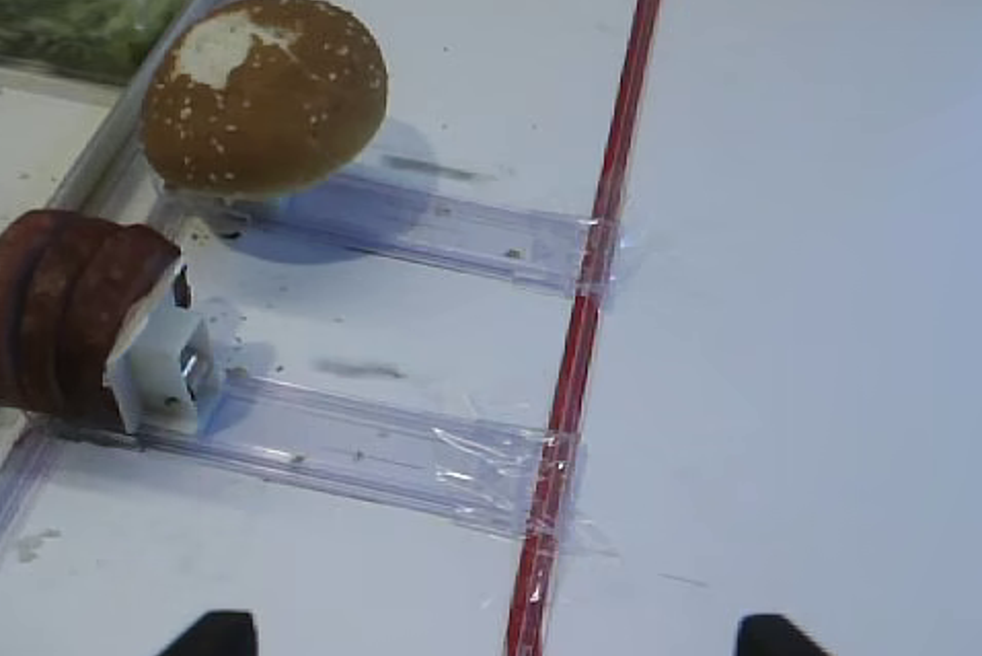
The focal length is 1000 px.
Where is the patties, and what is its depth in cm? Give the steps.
Pixel: (64, 321)
Edge pixels: (40, 414), (92, 219)
Span in pixels = √((92 − 40)² + (414 − 219)²) = 202 px
Actual span ≈ 6.1 cm
Depth = focal length × actual span / span in pixels = 1000 × 6.1 / 202 = 30.2 cm
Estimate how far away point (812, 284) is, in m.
0.401
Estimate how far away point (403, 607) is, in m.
0.306
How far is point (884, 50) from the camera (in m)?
0.499
